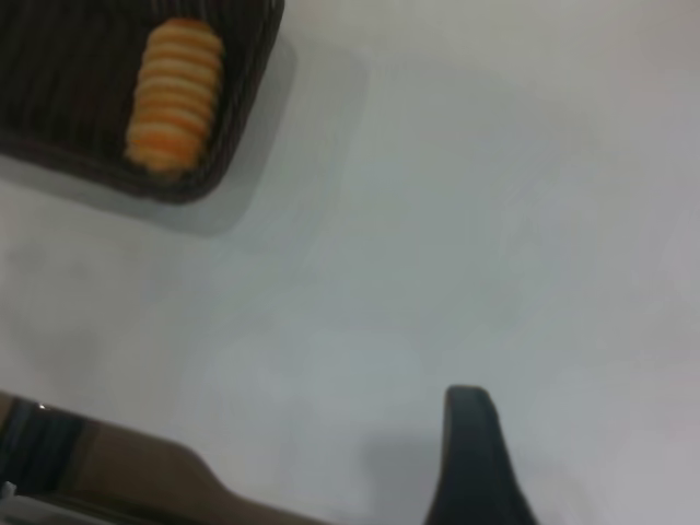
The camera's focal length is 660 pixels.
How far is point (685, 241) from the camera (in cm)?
55.9
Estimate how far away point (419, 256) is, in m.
0.554
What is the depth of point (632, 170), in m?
0.574
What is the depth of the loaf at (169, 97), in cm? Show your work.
Actual size ~ 6.5 cm
Edge pixels: (134, 90), (216, 108)
Size in the image = sqrt((216 - 134)**2 + (108 - 90)**2) = 84 px
Depth = focal length * actual size / size in the image = 660 * 6.5 / 84 = 51.1 cm
